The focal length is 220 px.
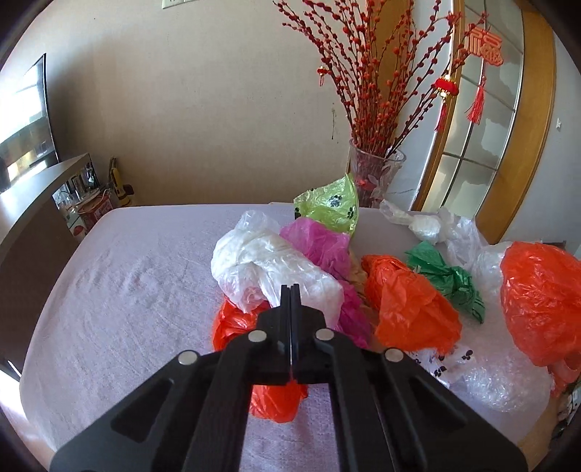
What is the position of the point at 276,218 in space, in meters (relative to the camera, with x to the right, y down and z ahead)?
(-0.017, -0.025, 0.299)

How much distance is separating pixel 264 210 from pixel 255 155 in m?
0.55

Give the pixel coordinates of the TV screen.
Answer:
(21, 123)

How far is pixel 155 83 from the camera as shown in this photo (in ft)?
1.80

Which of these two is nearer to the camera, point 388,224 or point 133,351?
point 133,351

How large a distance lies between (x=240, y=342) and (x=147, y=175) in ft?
3.26

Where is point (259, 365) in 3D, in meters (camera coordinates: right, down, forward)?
(-0.010, 0.044, 0.068)

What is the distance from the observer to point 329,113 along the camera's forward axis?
2.239 ft

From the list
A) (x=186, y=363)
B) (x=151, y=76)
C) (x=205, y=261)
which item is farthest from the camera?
(x=151, y=76)

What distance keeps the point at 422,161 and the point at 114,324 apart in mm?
1057

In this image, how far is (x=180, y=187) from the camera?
86.0 centimetres

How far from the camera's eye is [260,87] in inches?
24.17

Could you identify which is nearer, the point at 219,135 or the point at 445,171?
the point at 219,135

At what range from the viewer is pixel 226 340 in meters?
0.14

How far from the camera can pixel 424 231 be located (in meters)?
0.25

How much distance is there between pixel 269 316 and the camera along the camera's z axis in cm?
9.6

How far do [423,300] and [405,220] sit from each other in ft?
0.63

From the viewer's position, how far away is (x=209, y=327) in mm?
180
